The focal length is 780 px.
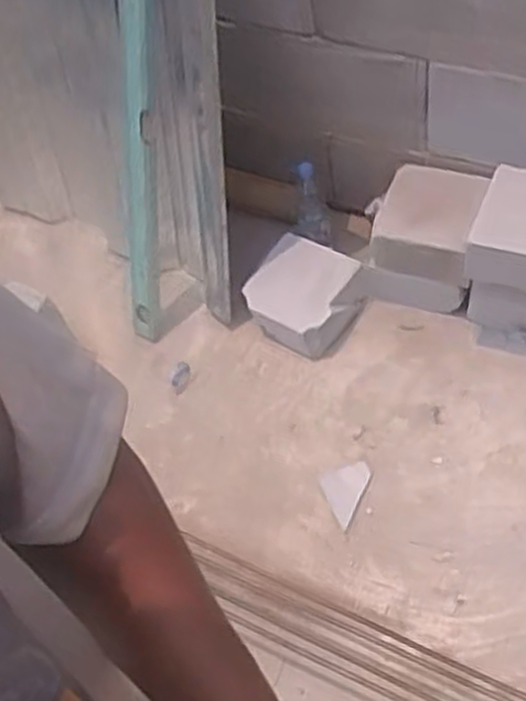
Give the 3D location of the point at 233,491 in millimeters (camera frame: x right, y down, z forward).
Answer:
(-64, 309, 1695)

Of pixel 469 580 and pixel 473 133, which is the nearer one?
pixel 469 580

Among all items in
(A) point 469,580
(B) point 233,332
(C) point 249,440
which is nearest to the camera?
(A) point 469,580

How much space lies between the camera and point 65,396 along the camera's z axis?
1.267 ft

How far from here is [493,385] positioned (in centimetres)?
176.8

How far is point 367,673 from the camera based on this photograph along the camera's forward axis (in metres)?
1.22

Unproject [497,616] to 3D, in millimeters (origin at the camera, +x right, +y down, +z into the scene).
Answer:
(453, 512, 1417)

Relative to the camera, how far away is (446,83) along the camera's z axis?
1.77m

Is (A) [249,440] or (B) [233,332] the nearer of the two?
(A) [249,440]

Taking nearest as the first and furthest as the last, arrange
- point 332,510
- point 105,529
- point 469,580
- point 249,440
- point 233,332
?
point 105,529 < point 469,580 < point 332,510 < point 249,440 < point 233,332

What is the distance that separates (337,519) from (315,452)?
0.19 meters

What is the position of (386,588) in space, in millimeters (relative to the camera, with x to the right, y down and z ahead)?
(245, 474, 1496)

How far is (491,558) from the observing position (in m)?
1.48

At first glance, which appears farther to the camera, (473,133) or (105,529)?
(473,133)

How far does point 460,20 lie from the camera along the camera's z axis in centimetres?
165.7

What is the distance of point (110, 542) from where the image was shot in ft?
1.33

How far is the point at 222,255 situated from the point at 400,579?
98.2 cm

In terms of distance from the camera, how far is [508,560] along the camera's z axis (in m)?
1.47

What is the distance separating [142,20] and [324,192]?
588mm

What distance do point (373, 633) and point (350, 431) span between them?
2.003 ft

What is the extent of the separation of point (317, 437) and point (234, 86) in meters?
0.94

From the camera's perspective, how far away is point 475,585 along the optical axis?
1.46m

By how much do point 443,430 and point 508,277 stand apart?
353 mm
